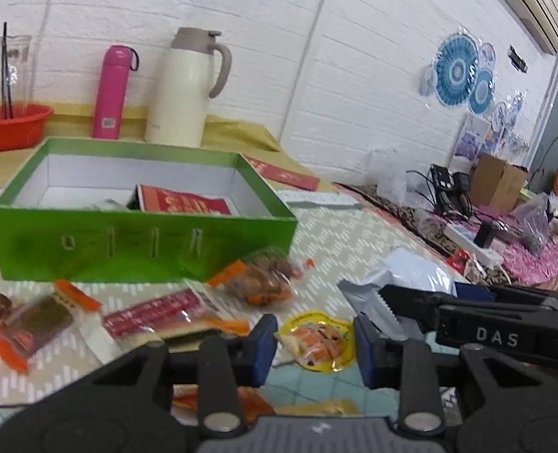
When you look at this picture and think about how far things are from the camera, which would you say is nearer, the surface at [229, 252] or the surface at [380, 83]? Reply in plain English. -> Depth-wise, of the surface at [229, 252] and the surface at [380, 83], the nearer is the surface at [229, 252].
Guess how far the surface at [547, 199] is from the lens. (Unit: m) Roughly is fine. Reply in plain English. -> From where the picture was taken, the surface at [547, 199] is about 0.99m away.
between the surface at [489, 35] and the surface at [105, 60] which is further from camera
Reply in plain English. -> Seen from the camera, of the surface at [489, 35] and the surface at [105, 60] the further one is the surface at [489, 35].
How far from the camera would you say the surface at [351, 9] is (m)? Roughly is fine. Reply in plain English. -> The z-distance from the camera to the surface at [351, 9] is 0.82m.
I'd like the distance from the camera to the surface at [412, 408]. (Unit: m) Roughly is fine. Reply in plain English. -> The surface at [412, 408] has a depth from the camera of 0.06m.
